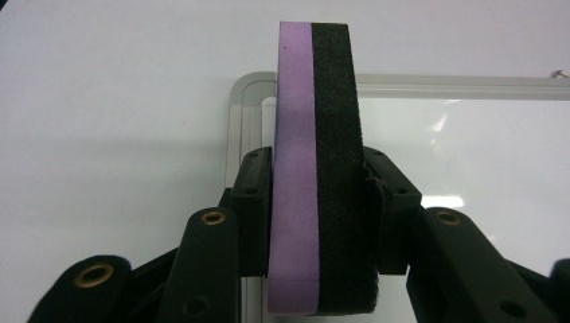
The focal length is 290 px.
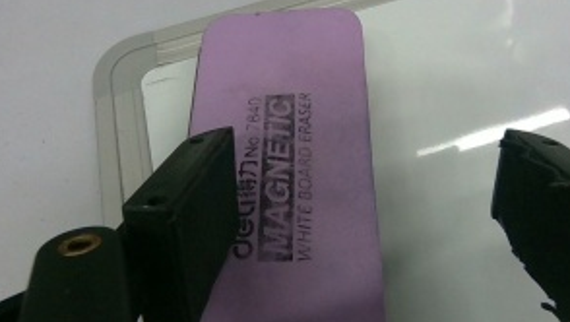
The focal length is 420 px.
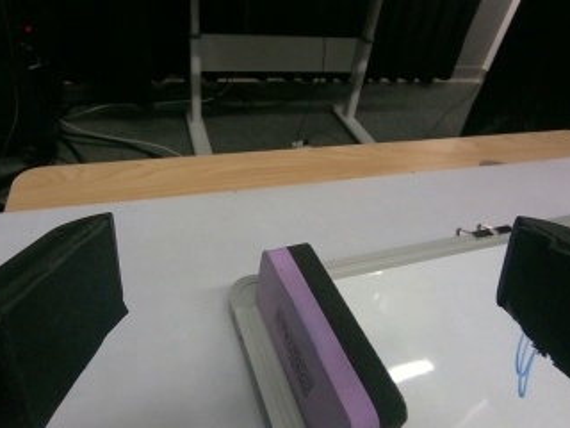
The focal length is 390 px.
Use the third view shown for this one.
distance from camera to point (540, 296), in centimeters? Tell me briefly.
I'd estimate 7 centimetres.
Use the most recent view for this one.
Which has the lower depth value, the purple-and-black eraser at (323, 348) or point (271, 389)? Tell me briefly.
The purple-and-black eraser at (323, 348) sits closer.
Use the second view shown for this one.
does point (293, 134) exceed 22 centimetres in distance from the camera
no
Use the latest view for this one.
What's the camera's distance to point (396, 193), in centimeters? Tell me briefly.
39 centimetres, roughly.
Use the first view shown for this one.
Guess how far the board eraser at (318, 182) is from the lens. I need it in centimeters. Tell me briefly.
The board eraser at (318, 182) sits about 8 centimetres away.
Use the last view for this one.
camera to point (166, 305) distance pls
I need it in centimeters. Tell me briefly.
Roughly 25 centimetres.
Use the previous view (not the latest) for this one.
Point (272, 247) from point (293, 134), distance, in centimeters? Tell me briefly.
About 3 centimetres.
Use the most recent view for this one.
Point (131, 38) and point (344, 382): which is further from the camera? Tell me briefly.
Probably point (131, 38).
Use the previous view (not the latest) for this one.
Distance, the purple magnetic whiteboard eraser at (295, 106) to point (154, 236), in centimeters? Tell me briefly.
Approximately 5 centimetres.
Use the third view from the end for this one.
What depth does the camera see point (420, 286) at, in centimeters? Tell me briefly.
Looks like 7 centimetres.
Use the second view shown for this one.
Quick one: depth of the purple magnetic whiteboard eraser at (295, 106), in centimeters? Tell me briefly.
11 centimetres.
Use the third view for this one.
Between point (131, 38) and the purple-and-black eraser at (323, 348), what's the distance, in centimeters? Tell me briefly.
My estimate is 180 centimetres.
